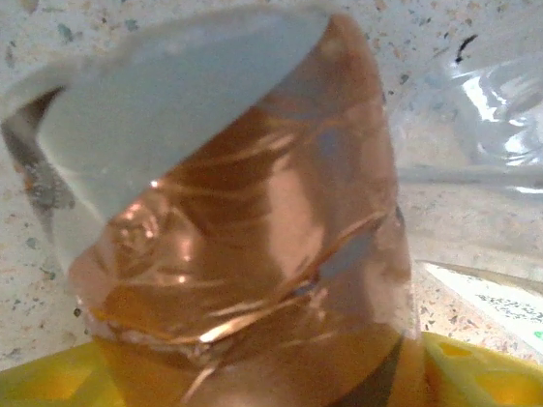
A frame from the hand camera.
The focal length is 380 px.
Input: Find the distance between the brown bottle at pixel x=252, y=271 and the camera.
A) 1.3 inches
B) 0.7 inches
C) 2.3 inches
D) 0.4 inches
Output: C)
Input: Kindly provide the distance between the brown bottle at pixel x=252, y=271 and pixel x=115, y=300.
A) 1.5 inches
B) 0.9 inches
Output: B)
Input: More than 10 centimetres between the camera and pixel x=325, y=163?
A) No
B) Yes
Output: A)
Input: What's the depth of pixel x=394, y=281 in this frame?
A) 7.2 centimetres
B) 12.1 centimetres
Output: A)
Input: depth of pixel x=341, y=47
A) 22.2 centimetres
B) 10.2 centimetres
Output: B)
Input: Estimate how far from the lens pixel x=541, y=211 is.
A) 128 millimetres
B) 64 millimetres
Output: A)
